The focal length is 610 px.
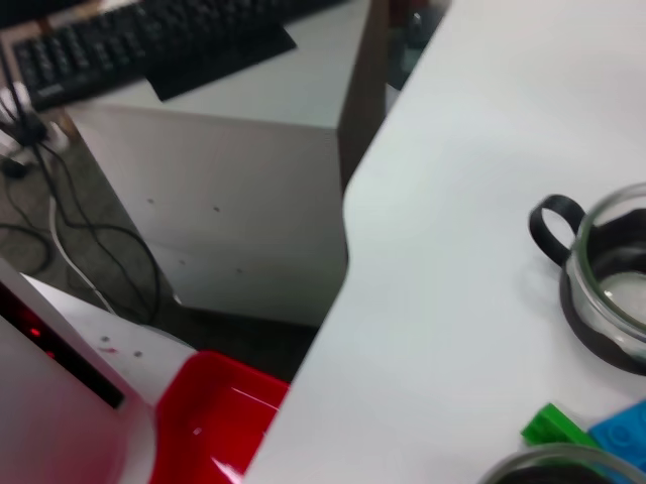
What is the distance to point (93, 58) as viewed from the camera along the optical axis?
0.666 m

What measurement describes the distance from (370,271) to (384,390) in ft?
0.200

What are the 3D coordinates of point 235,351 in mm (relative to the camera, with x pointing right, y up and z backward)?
(-166, -188, -1090)

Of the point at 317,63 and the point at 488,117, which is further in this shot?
the point at 317,63

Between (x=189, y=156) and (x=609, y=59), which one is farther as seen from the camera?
(x=189, y=156)

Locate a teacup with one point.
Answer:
(606, 291)

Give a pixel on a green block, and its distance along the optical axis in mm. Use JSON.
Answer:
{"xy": [554, 426], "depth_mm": 241}

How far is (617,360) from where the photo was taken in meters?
0.252

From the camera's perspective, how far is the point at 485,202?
31.8 cm

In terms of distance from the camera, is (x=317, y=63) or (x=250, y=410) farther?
(x=250, y=410)

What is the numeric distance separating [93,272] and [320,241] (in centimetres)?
60.1

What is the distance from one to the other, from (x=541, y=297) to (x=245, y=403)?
2.102 feet

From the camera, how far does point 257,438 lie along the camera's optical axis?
0.828m

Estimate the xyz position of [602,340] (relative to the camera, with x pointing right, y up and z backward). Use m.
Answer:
(0.109, -0.038, -0.247)

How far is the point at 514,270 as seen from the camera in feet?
0.965

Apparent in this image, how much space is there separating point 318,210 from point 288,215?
0.149ft

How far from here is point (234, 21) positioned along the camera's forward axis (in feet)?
2.281

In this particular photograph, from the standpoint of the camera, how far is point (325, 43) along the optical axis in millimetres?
699

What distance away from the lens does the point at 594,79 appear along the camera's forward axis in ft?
1.171

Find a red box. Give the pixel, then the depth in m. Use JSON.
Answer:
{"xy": [216, 412], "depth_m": 0.853}
